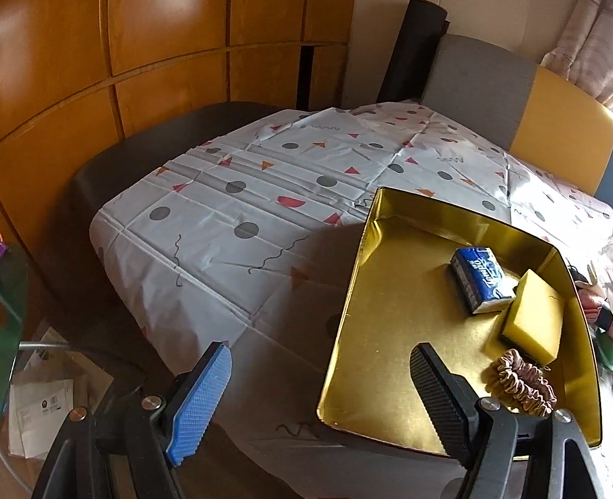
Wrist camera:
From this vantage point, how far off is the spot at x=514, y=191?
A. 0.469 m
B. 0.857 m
A
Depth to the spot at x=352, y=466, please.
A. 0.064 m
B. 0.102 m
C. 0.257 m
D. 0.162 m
D
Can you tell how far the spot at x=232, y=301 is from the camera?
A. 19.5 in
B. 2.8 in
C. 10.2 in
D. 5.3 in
C
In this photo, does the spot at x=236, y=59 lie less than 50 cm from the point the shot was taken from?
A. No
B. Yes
A
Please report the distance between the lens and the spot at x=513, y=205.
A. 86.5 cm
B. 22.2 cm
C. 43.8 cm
C
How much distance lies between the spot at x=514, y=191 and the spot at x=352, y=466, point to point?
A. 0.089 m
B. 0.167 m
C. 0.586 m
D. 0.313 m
C
